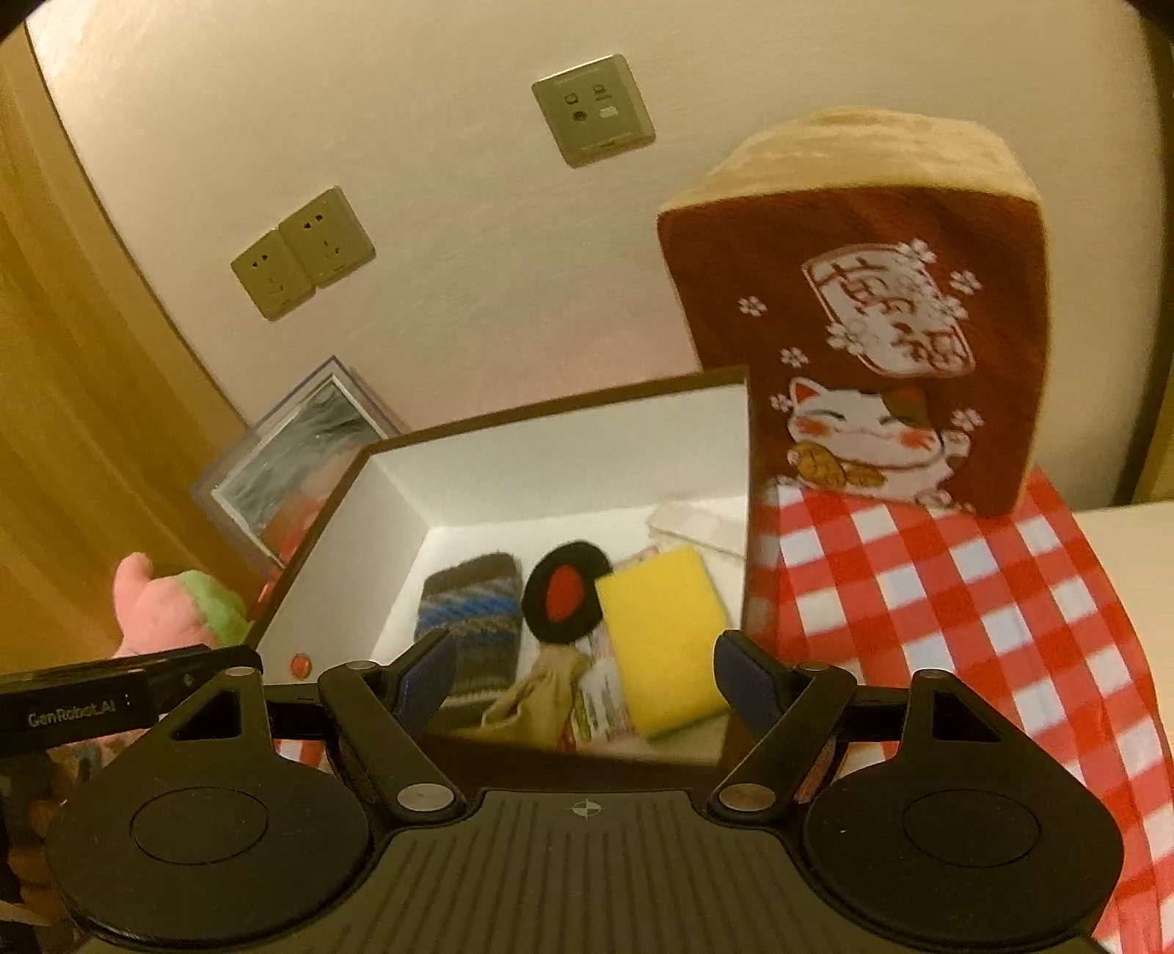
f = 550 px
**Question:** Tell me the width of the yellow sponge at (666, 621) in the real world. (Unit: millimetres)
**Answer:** I'd put it at 70 mm.

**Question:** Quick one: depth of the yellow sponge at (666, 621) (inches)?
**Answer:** About 13 in from the camera.

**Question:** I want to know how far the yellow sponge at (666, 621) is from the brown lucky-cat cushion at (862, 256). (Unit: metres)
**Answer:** Roughly 0.24 m in a straight line.

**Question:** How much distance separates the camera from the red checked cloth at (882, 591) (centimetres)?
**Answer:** About 31 cm from the camera.

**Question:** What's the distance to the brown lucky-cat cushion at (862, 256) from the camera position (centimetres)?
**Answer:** Approximately 24 cm.

